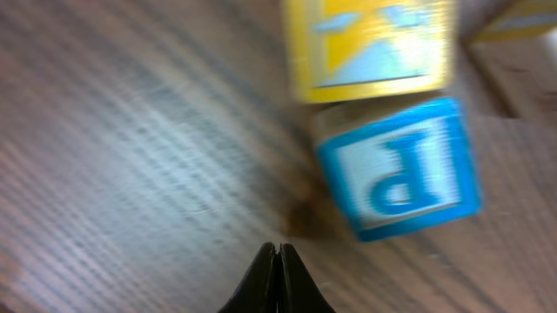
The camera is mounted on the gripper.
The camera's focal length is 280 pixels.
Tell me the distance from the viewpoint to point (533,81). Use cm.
6.6

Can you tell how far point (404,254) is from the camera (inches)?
4.2

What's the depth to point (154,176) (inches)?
4.1

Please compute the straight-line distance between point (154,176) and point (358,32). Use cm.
8.5

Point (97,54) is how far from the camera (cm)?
9.1

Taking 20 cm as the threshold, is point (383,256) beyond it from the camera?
no

